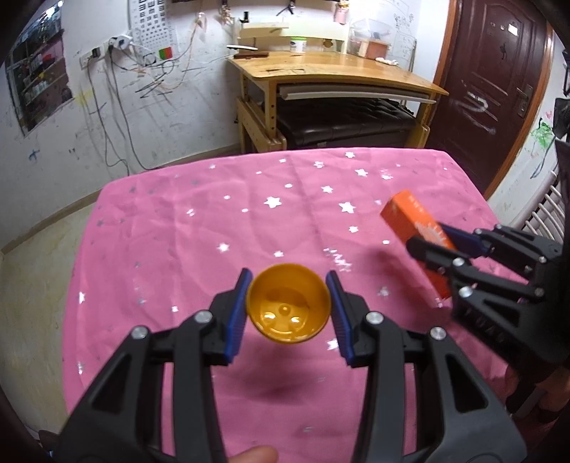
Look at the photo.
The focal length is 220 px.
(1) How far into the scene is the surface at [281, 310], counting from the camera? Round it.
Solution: 11 cm
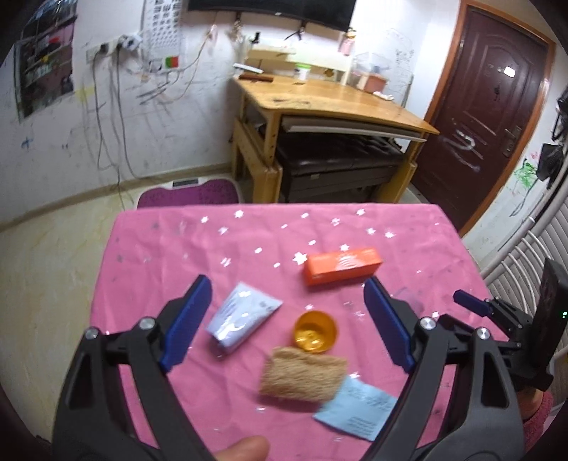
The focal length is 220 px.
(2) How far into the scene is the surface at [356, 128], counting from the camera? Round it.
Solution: 85 cm
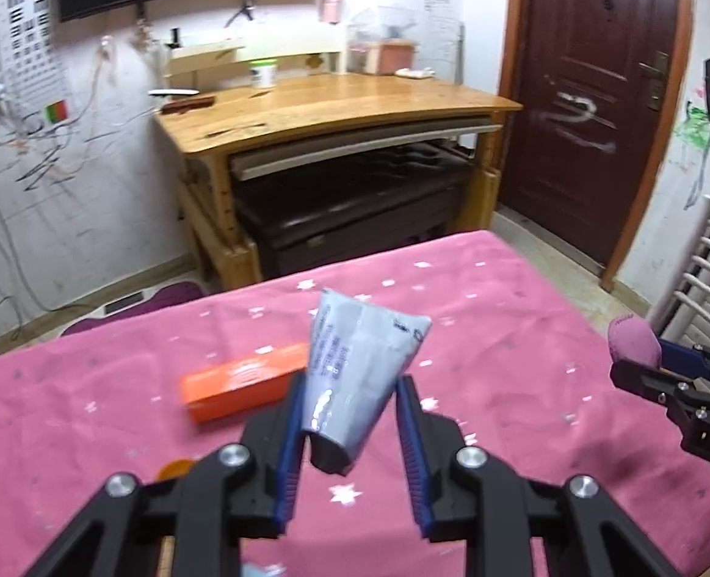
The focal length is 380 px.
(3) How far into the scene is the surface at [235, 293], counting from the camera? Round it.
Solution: 32 cm
